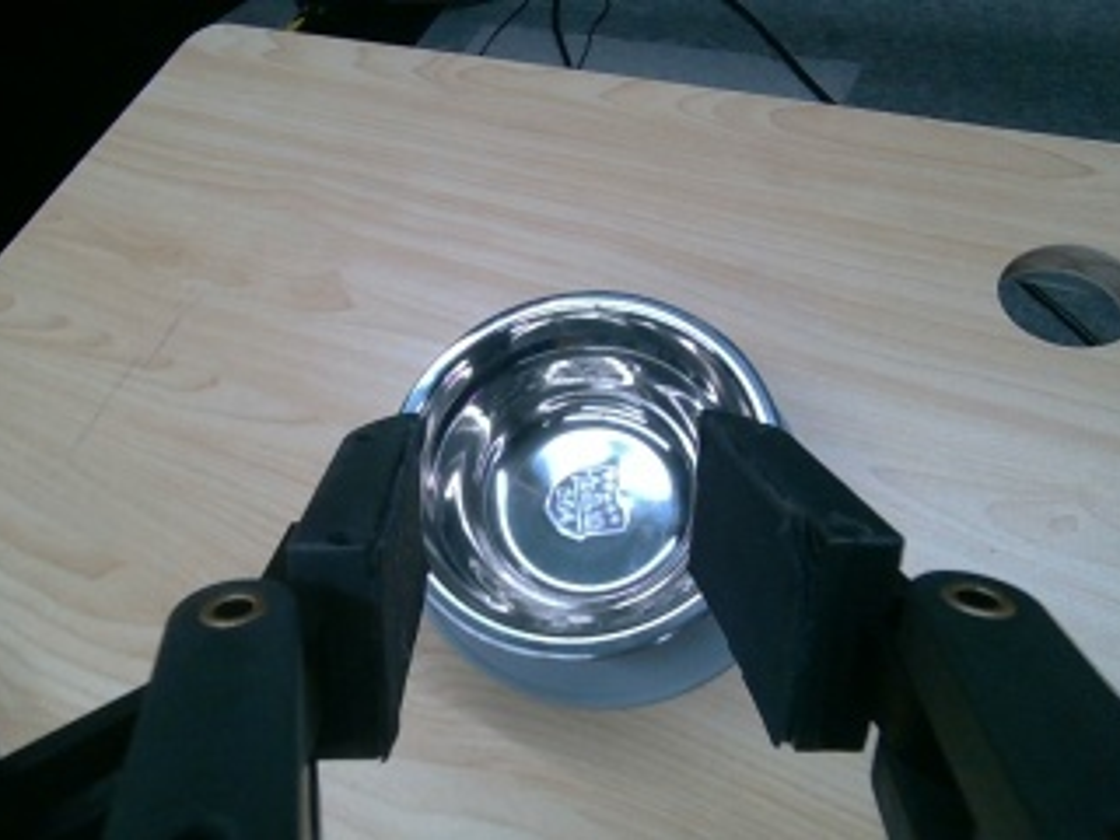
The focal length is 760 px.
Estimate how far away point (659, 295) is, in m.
0.34
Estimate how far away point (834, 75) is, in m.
1.22
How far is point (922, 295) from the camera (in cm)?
31.5
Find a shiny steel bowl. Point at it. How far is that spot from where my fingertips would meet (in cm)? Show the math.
Where the fingertips would meet: at (559, 463), depth ≈ 11.2 cm
Shiny steel bowl: at (568, 390), depth ≈ 30.4 cm
Ahead = object depth - fingertip depth = 30.4 - 11.2 = 19.2 cm
Right of the fingertips ≈ 1.9 cm
Down from the fingertips ≈ -1.8 cm
Distance = √(ahead² + right² + down²) = √(19.2² + 1.9² + (-1.8)²) = 19.4 cm
